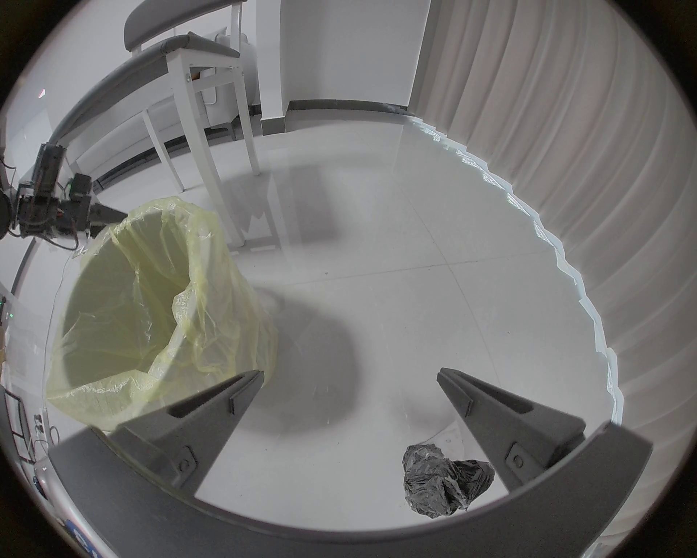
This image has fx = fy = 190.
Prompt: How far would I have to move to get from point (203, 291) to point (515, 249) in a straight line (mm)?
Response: 813 mm.

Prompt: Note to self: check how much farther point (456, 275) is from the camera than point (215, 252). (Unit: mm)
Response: 314 mm.

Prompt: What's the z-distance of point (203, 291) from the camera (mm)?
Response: 106 mm.

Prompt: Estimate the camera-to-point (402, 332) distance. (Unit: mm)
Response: 350 mm.

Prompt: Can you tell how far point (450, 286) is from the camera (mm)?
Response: 415 mm.

